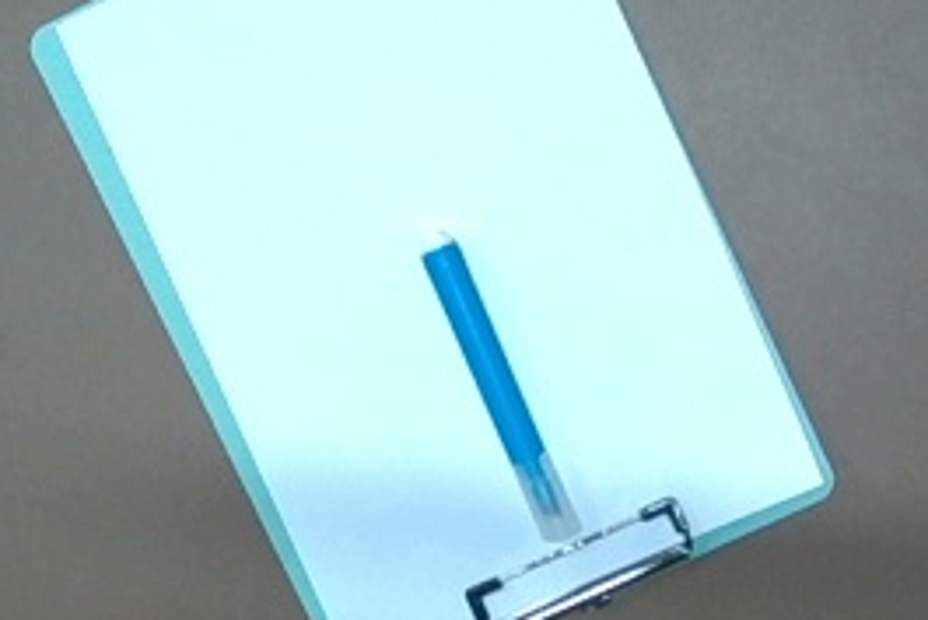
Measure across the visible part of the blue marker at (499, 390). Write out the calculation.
Physical span: about 13.1 cm
Endpoints: (437, 246), (565, 542)
Apparent span = sqrt((565 - 437)^2 + (542 - 246)^2) = 322 px
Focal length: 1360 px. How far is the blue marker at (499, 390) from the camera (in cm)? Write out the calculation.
Depth = focal length * physical span / apparent span = 1360 * 13.1 / 322 = 55.3 cm
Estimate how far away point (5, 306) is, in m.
0.564
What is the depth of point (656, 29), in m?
0.538
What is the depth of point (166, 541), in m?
0.571
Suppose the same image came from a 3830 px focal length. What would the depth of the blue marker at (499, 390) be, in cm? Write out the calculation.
Depth = focal length * physical span / apparent span = 3830 * 13.1 / 322 = 155.8 cm
